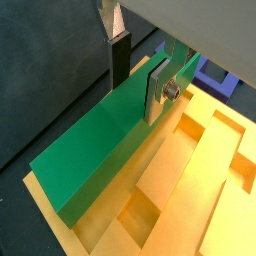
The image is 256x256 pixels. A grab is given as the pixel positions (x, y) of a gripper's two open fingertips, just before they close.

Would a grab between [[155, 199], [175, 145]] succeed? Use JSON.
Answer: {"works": false, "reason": "too_narrow"}

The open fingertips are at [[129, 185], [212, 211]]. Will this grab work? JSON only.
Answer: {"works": false, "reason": "slips"}

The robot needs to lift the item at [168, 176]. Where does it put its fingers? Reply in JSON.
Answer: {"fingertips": [[145, 153], [187, 191]]}

